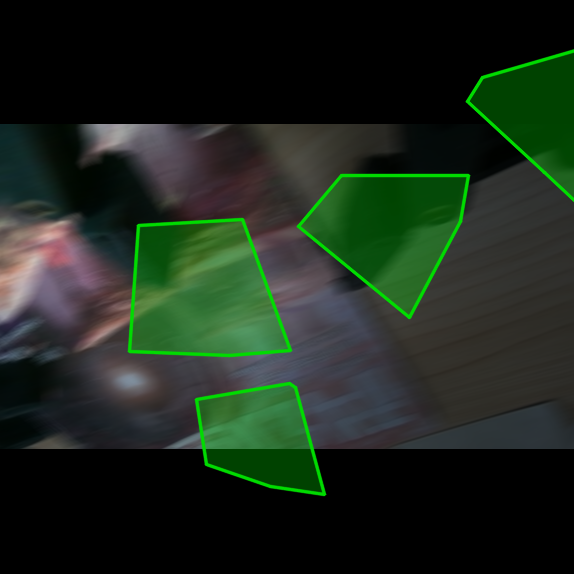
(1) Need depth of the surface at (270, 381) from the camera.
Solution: 14.5 centimeters.
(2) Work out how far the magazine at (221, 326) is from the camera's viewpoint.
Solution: 13.0 centimeters.
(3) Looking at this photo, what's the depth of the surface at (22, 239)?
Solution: 11.4 centimeters.
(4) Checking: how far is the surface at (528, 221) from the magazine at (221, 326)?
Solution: 12.1 centimeters.
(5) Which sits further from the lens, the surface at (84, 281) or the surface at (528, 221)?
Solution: The surface at (84, 281).
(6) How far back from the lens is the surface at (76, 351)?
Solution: 14.2 centimeters.
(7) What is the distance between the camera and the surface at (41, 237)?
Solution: 11.4 centimeters.
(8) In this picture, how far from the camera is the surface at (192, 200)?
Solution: 10.2 centimeters.
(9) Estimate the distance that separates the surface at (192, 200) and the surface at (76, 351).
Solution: 10.2 centimeters.
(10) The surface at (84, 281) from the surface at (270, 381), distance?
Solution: 9.4 centimeters.
